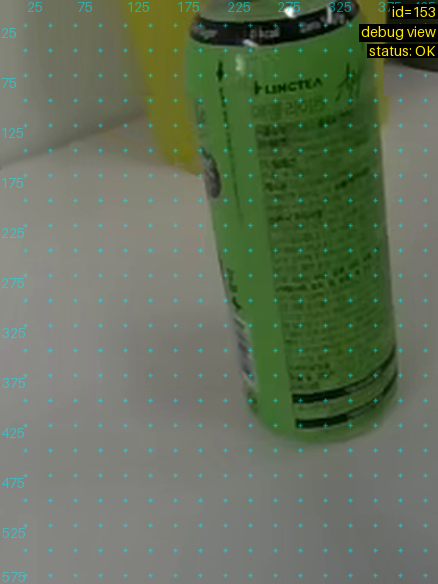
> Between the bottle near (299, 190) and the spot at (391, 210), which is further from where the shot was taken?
the spot at (391, 210)
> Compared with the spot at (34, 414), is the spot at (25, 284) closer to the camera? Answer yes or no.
no
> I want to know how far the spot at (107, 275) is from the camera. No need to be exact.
473 millimeters
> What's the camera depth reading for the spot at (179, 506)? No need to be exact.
323 millimeters
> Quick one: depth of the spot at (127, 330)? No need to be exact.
428 millimeters
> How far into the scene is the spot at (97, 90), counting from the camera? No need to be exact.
638 millimeters
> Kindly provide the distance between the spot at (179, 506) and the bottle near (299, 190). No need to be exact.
128 millimeters
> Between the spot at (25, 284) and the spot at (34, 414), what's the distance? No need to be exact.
118 millimeters
